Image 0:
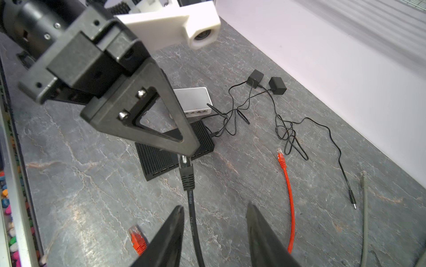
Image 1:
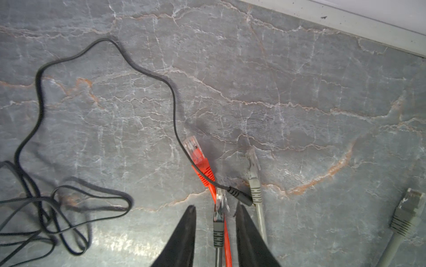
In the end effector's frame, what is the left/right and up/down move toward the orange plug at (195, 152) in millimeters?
left 16 millimeters and up 7 millimeters
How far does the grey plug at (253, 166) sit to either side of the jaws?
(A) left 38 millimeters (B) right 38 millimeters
B
